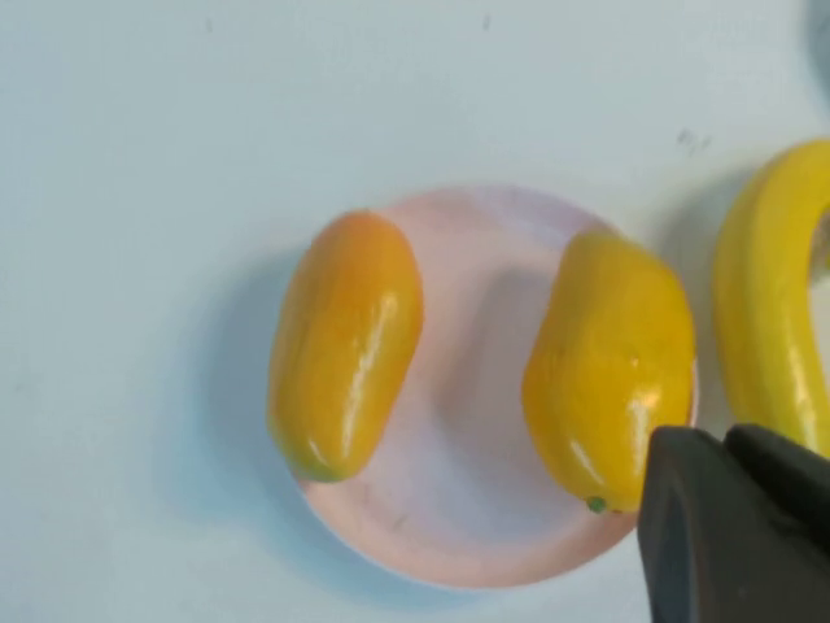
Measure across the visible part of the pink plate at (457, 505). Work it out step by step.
Actual size ≈ 17.8 cm
Edge pixels: (434, 192), (477, 587)
Apparent size = √((477 − 434)² + (587 − 192)²) = 397 px
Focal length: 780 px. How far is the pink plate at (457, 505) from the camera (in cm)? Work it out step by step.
Distance from the camera = focal length × actual size ÷ apparent size = 780 × 17.8 ÷ 397 = 35.0 cm
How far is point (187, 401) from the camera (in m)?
0.368
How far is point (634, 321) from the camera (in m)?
0.298
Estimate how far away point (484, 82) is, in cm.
40.9
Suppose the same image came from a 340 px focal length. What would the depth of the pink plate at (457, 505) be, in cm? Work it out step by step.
Distance from the camera = focal length × actual size ÷ apparent size = 340 × 17.8 ÷ 397 = 15.2 cm
